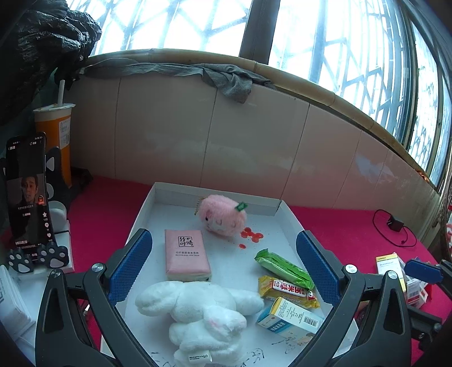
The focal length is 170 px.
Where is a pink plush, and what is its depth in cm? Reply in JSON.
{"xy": [223, 216], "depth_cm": 24.5}
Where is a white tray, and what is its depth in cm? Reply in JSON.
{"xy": [168, 207], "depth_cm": 30.4}
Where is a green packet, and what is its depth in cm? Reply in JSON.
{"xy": [289, 273], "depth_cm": 19.1}
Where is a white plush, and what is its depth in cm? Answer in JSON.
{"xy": [208, 311], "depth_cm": 10.7}
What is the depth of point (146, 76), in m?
0.259
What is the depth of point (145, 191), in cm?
33.0
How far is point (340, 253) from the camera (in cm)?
27.6
